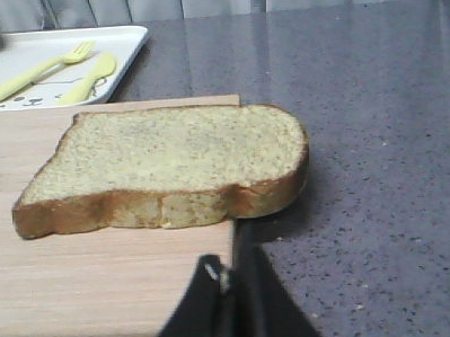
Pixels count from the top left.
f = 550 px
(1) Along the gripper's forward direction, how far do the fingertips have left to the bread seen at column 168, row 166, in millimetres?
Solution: 163
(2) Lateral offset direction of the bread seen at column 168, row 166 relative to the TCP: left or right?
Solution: left
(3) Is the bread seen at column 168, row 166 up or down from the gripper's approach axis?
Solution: down
